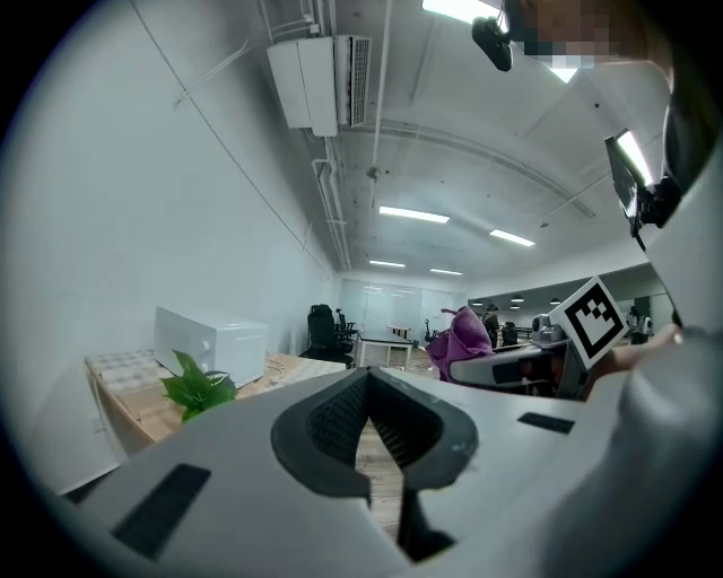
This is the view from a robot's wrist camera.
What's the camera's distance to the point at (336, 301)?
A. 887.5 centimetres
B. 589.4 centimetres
B
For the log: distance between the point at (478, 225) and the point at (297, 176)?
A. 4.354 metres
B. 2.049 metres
A
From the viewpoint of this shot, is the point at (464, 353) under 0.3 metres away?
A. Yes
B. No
A
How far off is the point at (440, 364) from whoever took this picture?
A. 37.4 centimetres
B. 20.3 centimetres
B
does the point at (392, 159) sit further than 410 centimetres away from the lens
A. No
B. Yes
A
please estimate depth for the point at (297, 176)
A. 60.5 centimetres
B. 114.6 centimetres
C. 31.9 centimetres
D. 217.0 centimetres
D
